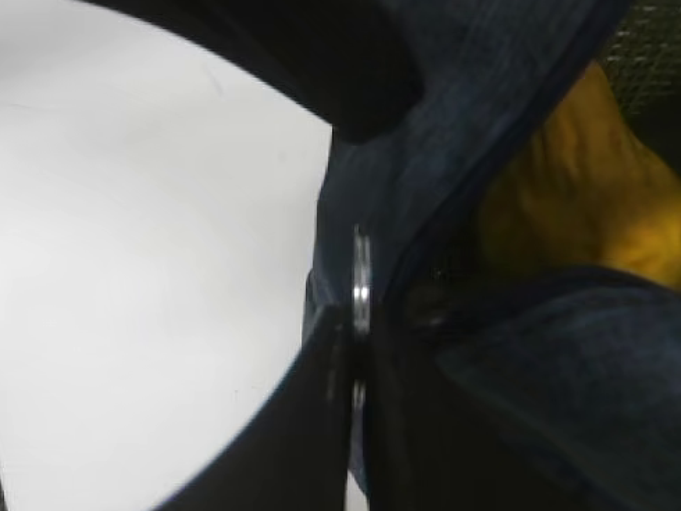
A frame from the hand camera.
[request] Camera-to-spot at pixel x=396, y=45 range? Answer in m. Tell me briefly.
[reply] Approximately 0.125 metres.
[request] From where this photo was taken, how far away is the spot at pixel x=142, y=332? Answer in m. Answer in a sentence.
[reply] That's 0.314 metres.
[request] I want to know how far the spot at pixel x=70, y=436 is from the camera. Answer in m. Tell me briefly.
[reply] Approximately 0.279 metres.
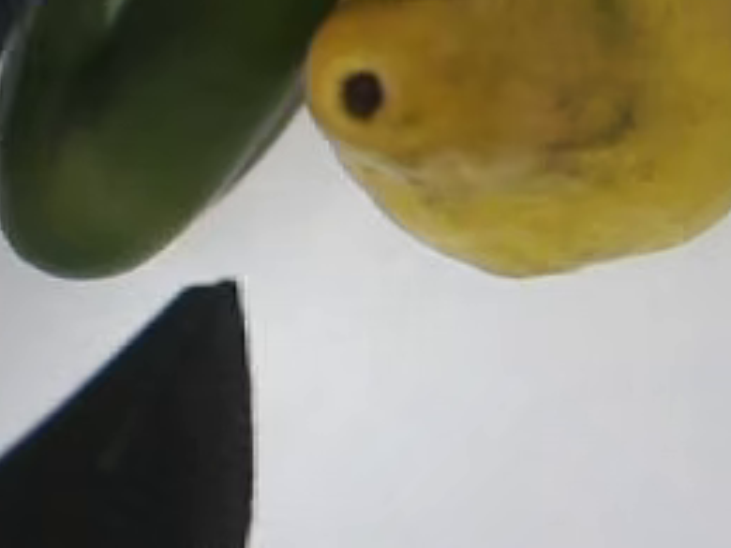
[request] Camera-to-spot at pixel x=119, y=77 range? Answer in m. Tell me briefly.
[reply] Approximately 0.218 metres.
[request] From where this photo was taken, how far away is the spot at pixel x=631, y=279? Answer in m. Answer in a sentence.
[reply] That's 0.243 metres.
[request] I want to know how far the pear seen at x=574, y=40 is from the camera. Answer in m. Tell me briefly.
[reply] Approximately 0.166 metres.
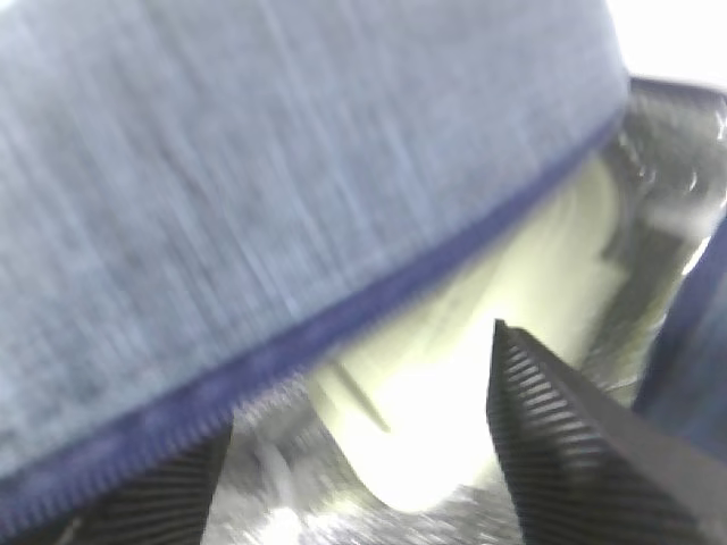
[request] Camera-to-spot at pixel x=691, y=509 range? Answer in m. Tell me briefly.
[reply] Approximately 0.060 metres.
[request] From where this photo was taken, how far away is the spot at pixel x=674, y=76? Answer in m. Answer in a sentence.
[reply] That's 0.241 metres.
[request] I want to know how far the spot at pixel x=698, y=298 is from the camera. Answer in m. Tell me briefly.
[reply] Approximately 0.214 metres.
